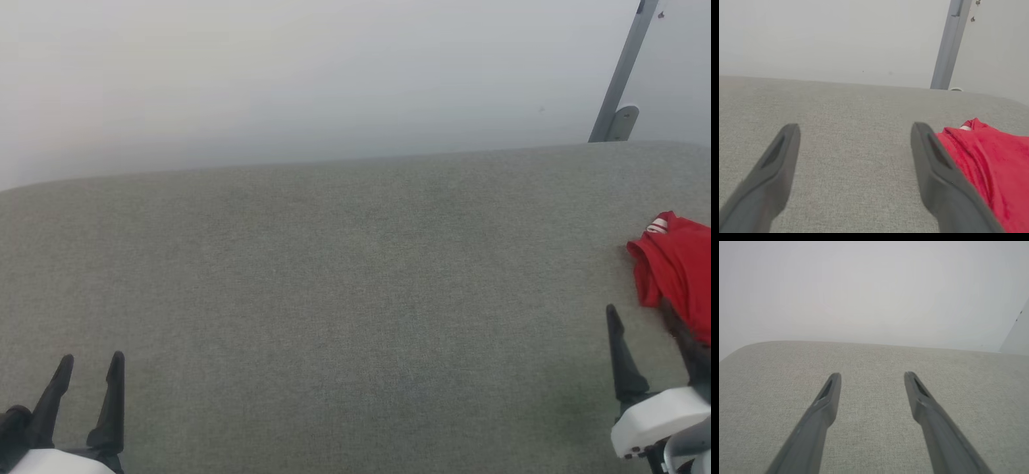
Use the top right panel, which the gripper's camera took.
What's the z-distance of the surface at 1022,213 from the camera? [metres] From the lens, the surface at 1022,213 is about 0.237 m away.
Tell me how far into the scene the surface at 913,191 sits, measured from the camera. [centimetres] The range from the camera to the surface at 913,191 is 28.1 cm.
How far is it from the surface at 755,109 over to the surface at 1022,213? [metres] The surface at 755,109 and the surface at 1022,213 are 0.319 m apart.
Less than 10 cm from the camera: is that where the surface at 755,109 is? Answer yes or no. No
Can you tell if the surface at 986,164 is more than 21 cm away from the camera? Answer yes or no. Yes
